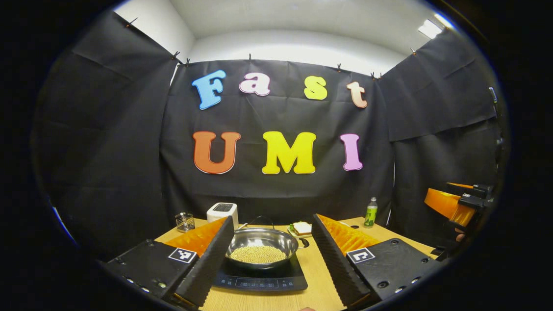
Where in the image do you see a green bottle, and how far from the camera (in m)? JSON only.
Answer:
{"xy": [371, 213], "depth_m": 0.707}

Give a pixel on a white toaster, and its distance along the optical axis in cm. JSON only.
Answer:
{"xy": [222, 213], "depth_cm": 65.0}

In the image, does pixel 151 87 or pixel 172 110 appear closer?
pixel 151 87

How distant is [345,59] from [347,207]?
170.7 centimetres

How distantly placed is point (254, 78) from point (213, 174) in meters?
0.858

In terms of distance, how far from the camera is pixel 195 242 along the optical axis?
0.268ft

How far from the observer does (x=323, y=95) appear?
1.095 m

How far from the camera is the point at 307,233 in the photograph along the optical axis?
0.686m

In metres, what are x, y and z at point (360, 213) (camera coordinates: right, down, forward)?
(0.597, 0.475, 0.943)

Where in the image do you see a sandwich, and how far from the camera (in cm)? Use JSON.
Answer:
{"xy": [301, 227], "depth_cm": 74.4}

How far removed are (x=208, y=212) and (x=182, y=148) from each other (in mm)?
545

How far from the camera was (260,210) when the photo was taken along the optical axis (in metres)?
0.946

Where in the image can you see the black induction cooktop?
[261,277]

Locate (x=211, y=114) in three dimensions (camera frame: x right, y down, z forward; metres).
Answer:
(-0.447, -0.320, 0.978)

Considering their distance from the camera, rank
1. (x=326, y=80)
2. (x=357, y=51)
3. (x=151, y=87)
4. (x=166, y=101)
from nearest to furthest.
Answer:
(x=151, y=87) → (x=166, y=101) → (x=326, y=80) → (x=357, y=51)

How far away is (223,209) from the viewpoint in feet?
2.359

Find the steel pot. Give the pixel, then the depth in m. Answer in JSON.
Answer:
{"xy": [262, 246], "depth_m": 0.503}

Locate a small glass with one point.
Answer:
(184, 222)

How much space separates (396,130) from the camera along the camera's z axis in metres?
0.983

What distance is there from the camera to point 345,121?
105.0 cm

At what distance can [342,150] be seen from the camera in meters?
1.019

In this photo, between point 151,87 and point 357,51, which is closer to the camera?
point 151,87

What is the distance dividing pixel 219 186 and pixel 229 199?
0.368 feet
